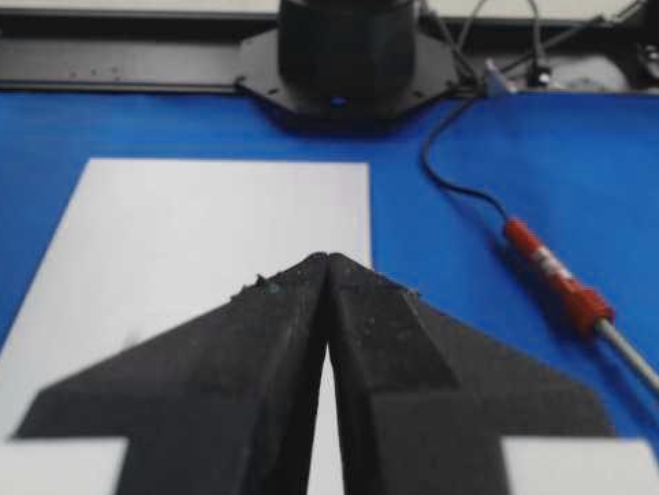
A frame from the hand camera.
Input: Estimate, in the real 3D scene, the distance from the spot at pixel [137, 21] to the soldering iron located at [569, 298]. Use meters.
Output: It comes to 0.543 meters.
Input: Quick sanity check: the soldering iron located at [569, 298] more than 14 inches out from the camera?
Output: Yes.
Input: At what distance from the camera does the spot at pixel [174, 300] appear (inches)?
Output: About 21.8 inches.
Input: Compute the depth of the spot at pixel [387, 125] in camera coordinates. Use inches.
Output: Looks like 29.4 inches.
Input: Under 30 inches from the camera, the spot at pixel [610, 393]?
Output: Yes.
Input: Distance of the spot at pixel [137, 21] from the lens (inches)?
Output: Roughly 34.2 inches.
